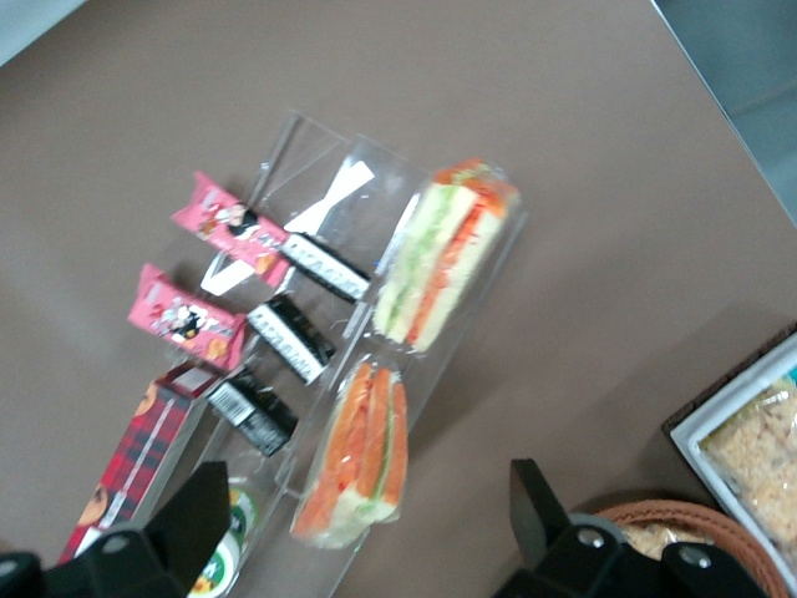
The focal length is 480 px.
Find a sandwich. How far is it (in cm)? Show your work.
Pixel: (443, 264)
Endpoints: (404, 233), (476, 275)
Span in pixels = √((476 − 404)² + (275 − 233)²) = 83 px
Real span ≈ 5.2 cm
Distance from the camera = focal length × real span ÷ span in pixels = 480 × 5.2 ÷ 83 = 30.1 cm
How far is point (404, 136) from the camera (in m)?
0.51
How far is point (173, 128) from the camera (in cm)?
50.7
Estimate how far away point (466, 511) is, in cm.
54.5
